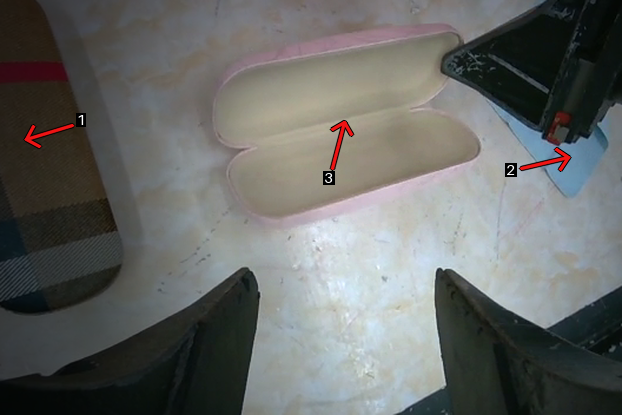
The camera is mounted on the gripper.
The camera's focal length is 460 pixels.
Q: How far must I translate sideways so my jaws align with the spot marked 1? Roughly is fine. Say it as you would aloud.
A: Left: fourteen centimetres
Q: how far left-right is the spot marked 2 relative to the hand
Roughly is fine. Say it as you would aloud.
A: Right: nineteen centimetres
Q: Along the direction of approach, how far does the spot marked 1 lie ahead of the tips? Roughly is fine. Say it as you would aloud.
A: Eight centimetres
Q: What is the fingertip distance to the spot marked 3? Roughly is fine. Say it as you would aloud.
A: Seventeen centimetres
